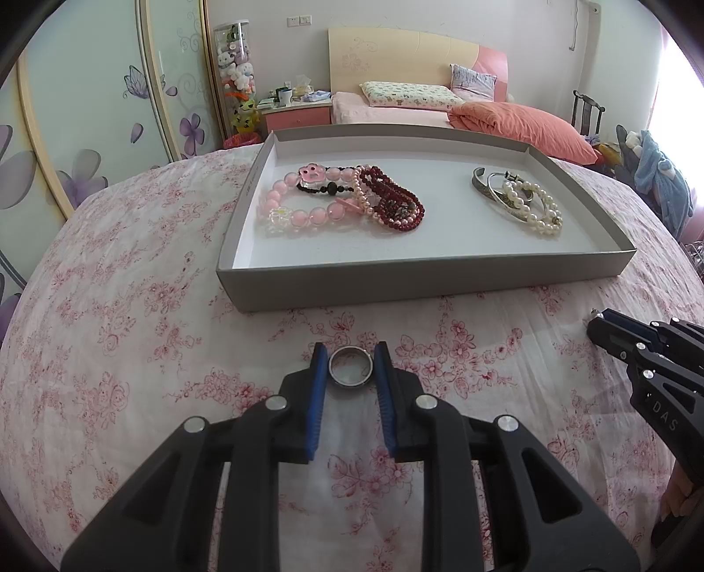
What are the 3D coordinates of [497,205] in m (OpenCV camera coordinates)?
(0.133, -0.074, 0.212)

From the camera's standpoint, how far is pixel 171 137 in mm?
1011

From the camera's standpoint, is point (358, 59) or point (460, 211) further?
point (358, 59)

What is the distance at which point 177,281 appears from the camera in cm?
15.9

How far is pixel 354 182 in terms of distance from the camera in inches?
7.59

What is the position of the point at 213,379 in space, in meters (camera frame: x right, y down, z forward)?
(-0.069, 0.047, 0.119)

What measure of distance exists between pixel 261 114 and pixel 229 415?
1986 millimetres

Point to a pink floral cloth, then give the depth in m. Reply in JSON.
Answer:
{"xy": [132, 308], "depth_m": 0.144}

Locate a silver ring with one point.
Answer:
(351, 374)

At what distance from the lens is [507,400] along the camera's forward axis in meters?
0.110

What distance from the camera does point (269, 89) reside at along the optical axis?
1561 millimetres

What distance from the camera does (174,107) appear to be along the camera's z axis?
0.987 m

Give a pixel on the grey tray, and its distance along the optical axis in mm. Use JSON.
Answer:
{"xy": [423, 275], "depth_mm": 130}

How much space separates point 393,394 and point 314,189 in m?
0.180

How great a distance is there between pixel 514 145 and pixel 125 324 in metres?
0.440

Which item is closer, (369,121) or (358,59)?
(369,121)

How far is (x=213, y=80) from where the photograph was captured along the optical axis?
135.8 cm

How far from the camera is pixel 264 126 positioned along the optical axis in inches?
62.65

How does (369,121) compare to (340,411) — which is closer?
(340,411)

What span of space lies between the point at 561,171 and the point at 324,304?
308 millimetres
